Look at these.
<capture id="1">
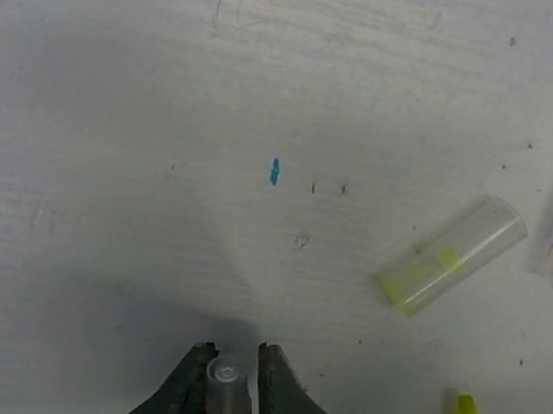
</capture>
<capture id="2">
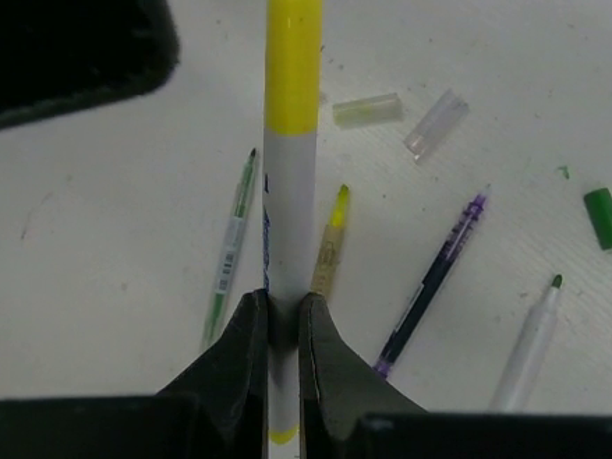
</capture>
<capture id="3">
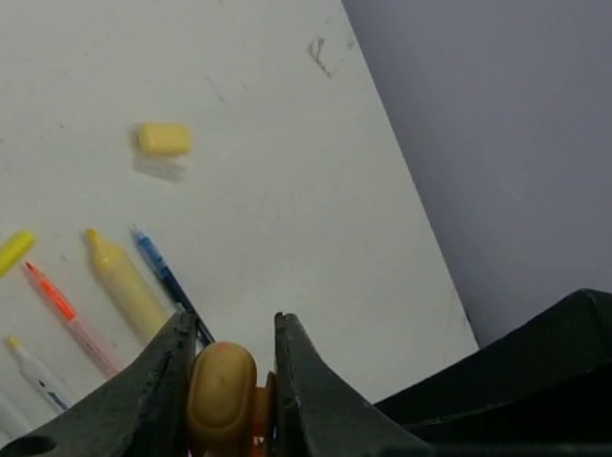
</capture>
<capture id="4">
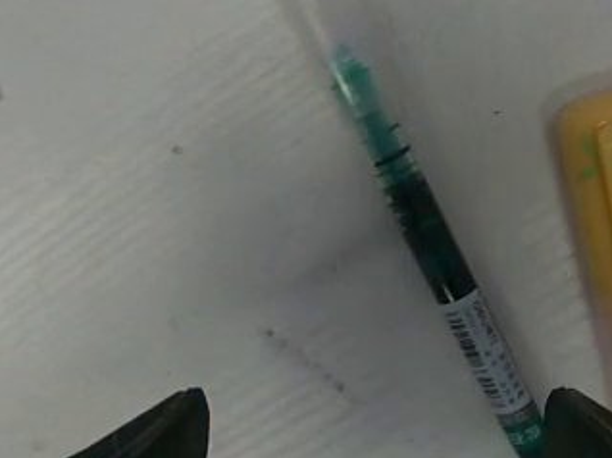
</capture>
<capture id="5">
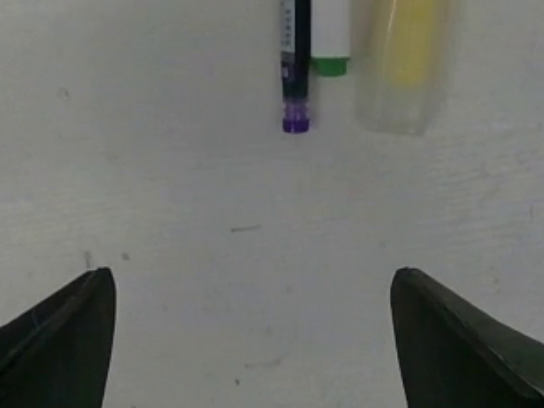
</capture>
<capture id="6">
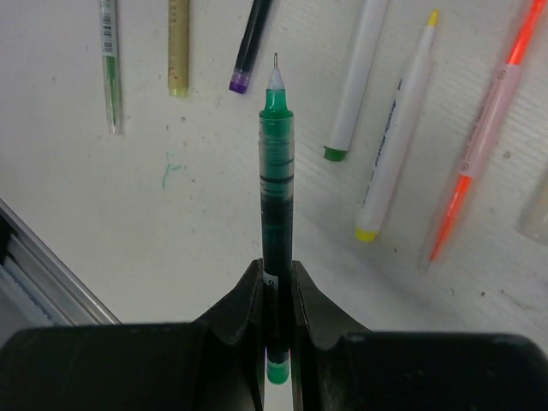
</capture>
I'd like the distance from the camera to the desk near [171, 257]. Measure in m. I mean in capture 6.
0.250 metres
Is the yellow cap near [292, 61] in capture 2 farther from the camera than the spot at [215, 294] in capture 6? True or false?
false
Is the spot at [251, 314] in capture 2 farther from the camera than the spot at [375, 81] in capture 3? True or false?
false
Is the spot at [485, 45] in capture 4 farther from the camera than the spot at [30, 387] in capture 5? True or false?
true
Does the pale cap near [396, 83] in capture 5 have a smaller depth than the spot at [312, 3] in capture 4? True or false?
false
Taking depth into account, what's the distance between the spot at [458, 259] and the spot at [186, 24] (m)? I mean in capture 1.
0.093 metres
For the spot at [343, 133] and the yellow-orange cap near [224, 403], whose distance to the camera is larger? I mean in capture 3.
the spot at [343, 133]
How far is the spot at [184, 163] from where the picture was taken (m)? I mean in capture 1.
0.135 metres
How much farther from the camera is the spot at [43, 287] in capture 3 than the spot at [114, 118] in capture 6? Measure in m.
0.114 metres
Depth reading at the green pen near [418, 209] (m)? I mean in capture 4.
0.160 metres
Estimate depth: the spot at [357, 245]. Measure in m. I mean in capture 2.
0.321 metres
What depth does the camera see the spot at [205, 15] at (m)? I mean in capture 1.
0.128 metres
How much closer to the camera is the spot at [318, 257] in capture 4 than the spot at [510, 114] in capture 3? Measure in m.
0.519 metres
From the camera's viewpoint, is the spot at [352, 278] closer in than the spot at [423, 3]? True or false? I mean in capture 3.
true
